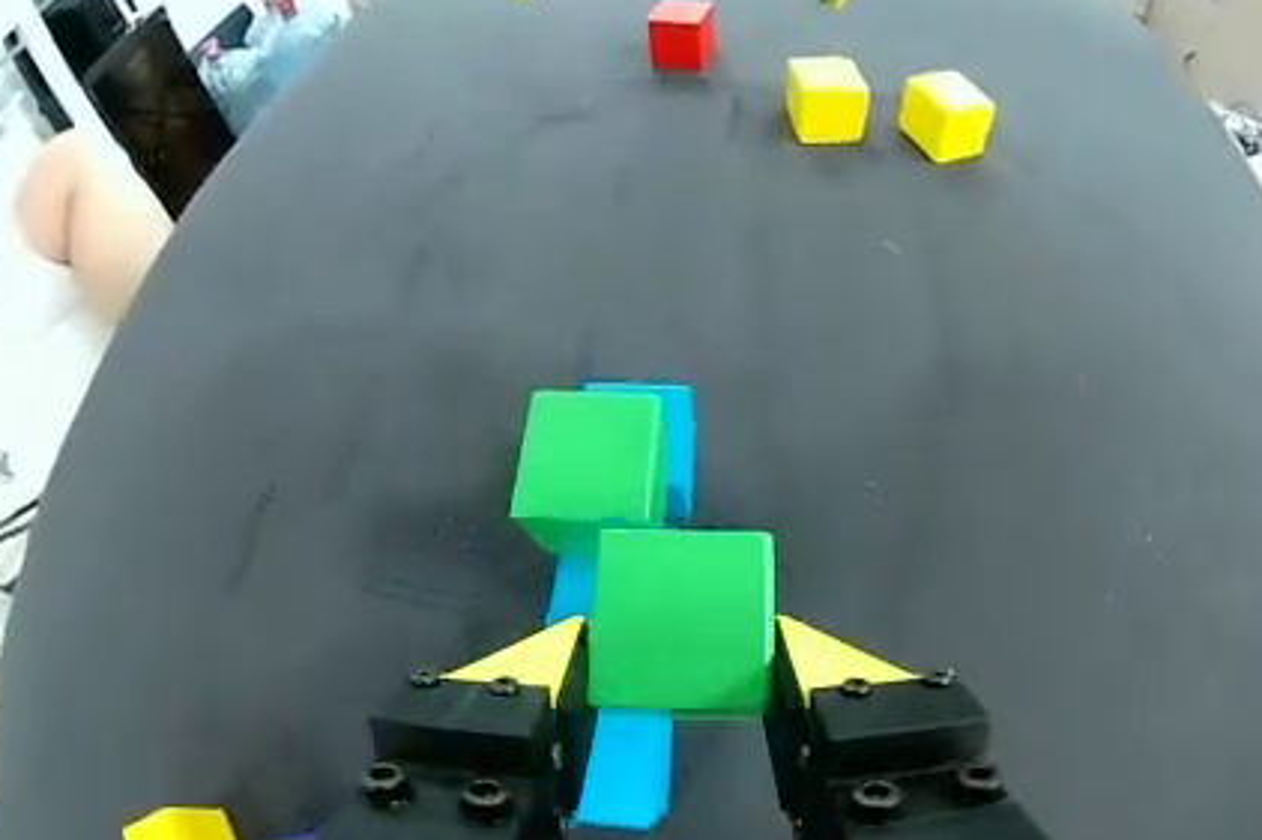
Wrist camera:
**Question:** To put the red cube at x=680, y=22 on the opposite side of the yellow cube at x=943, y=112 in the camera's view, should it be moved right or left?
**Answer:** right

**Question:** Suppose the red cube at x=680, y=22 and the green cube at x=686, y=599 traded spots. Would the red cube at x=680, y=22 then be nearer the camera than the green cube at x=686, y=599?
**Answer:** yes

**Question:** When painting this scene from back to front, would the green cube at x=686, y=599 be painted after the red cube at x=680, y=22?
**Answer:** yes

**Question:** Suppose the robot is aiming for the yellow cube at x=943, y=112 but is positioned above the red cube at x=680, y=22 by mistake. To fix this, should it move left or right?
**Answer:** right

**Question:** Moving your eyes upward from the bottom of the picture, which do you hit first: the yellow cube at x=943, y=112 or the green cube at x=686, y=599?
**Answer:** the green cube

